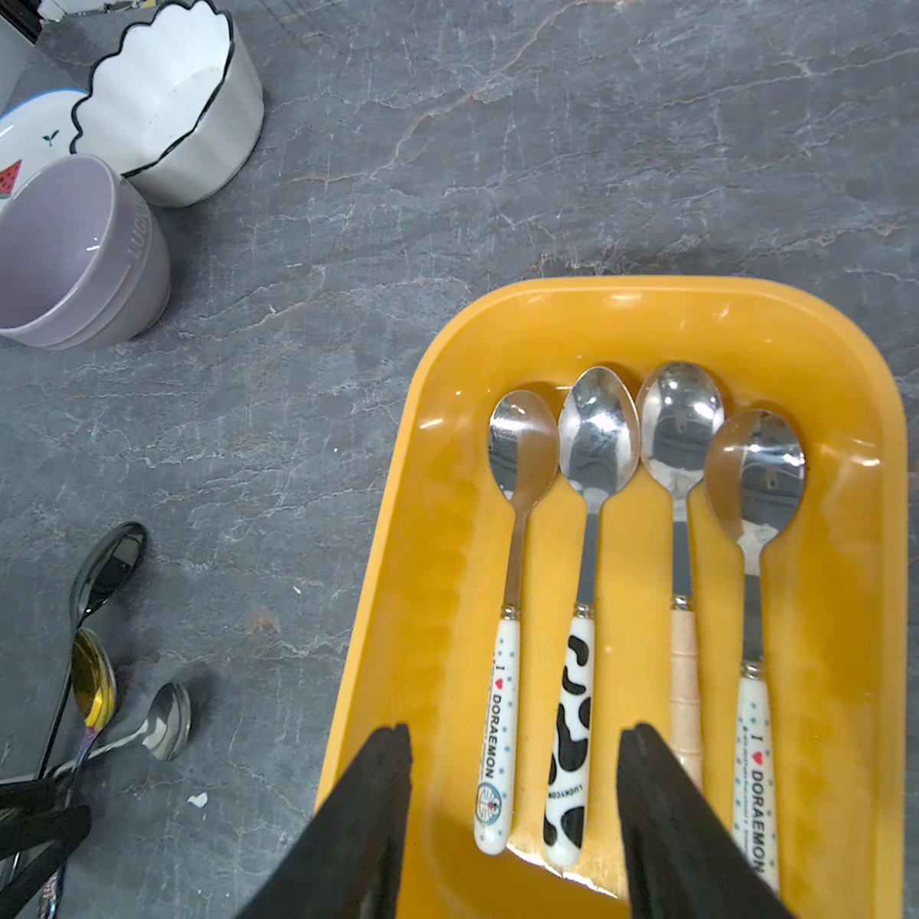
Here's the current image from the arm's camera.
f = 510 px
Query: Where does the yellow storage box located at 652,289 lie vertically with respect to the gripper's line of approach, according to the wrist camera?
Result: Up 5.6cm.
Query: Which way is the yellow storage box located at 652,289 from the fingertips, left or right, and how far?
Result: Right 4.9cm.
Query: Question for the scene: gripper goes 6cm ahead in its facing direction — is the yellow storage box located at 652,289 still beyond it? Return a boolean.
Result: True
